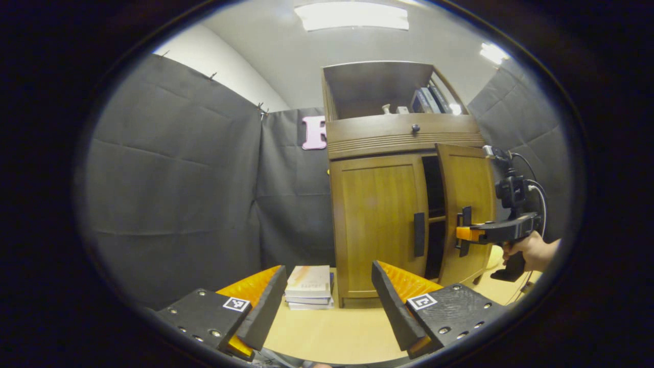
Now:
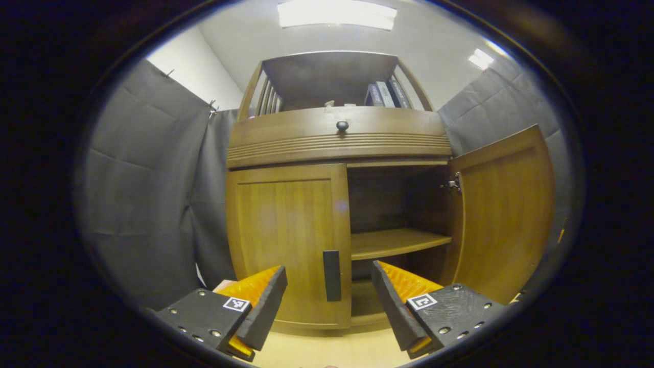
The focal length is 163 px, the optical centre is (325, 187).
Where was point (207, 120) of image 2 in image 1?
[260, 121]
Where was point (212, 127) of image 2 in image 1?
[267, 127]
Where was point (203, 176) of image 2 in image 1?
[262, 172]
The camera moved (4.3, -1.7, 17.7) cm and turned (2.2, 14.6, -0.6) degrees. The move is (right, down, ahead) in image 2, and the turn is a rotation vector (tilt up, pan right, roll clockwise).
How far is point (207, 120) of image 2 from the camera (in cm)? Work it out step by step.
In image 1: (260, 121)
Lens distortion: too large to triangulate
Depth by eye ~ 103.7 cm
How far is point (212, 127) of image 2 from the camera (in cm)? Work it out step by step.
In image 1: (267, 127)
Lens distortion: too large to triangulate
Depth by eye ~ 104.4 cm
